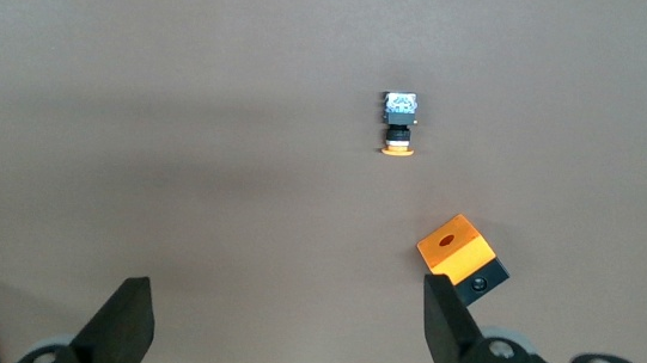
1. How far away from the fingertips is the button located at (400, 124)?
40.9 centimetres.
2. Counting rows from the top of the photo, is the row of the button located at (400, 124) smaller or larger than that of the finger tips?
Smaller.
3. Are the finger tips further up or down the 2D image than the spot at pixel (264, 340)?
Up.
